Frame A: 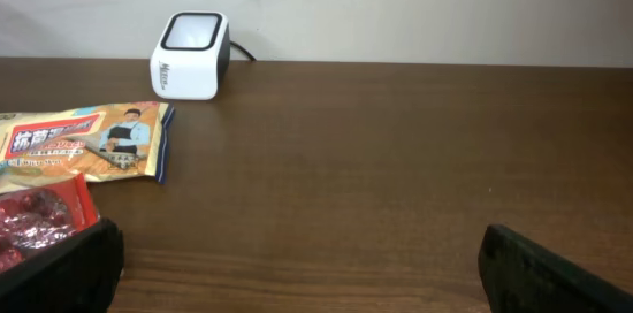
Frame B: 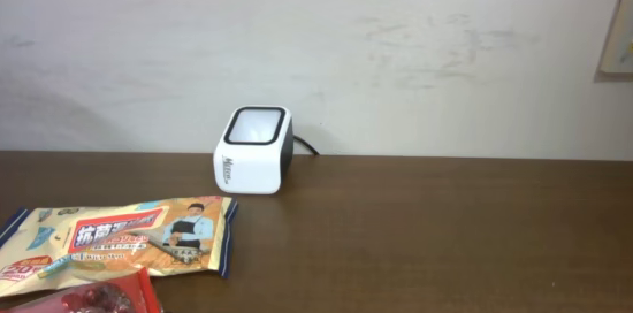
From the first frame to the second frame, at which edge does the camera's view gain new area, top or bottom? top
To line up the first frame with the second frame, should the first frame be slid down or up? down
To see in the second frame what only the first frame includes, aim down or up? down
